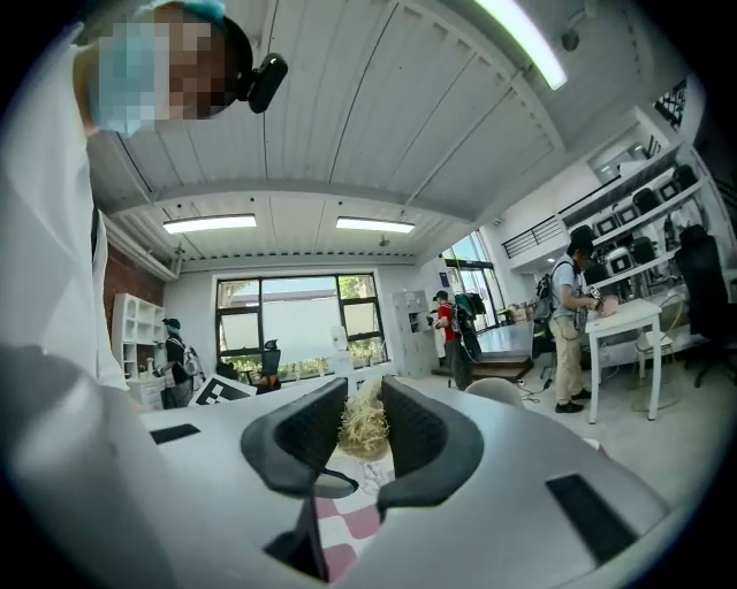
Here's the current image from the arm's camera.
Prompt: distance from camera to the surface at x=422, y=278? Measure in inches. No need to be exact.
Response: 177

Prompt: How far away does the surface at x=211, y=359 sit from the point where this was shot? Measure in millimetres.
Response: 2526

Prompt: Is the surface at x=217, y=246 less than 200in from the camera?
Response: yes

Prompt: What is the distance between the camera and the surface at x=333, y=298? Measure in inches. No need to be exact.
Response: 154

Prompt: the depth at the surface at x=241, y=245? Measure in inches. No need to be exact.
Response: 107

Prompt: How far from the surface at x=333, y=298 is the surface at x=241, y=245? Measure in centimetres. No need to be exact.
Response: 217

